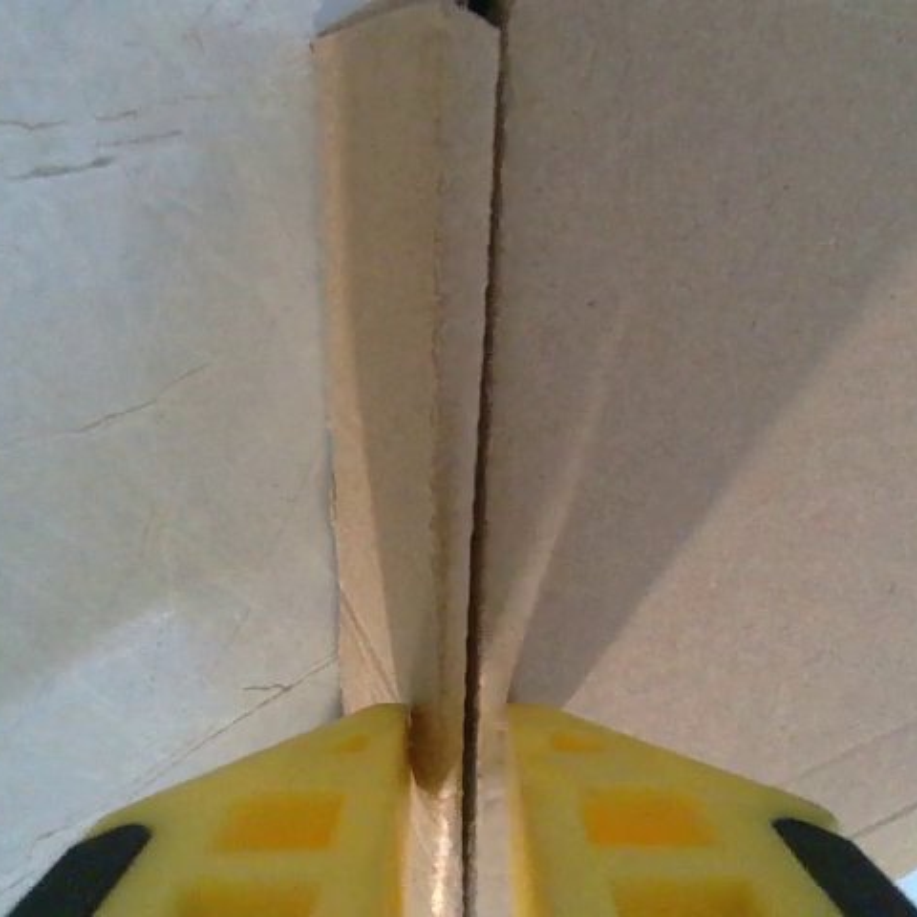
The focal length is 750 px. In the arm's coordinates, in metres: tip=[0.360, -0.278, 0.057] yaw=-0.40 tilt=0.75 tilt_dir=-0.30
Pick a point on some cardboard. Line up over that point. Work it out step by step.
Cardboard: pixel (405, 75)
Spot straight below the gripper: (457, 744)
Error right in the image ≈ 0.001 m
Error up in the image ≈ 0.074 m
Image right, in the arm's axes = (cos(yaw), sin(yaw)) = (cos(-0.40), sin(-0.40)) = (0.921, -0.389)
Image up, in the arm's axes = (-sin(yaw), cos(yaw)) = (0.389, 0.921)
Move = error right × image right + error up × image up = 0.001 × (0.921, -0.389) + 0.074 × (0.389, 0.921) = (0.030, 0.068) m
New position = tip + move = (0.360, -0.278) + (0.030, 0.068) = (0.390, -0.210) m
Distance to move = √(0.030² + 0.068²) = 0.074 m
Lined up before the move (within 0.02 m)? 0.074 ≥ 0.02, so no
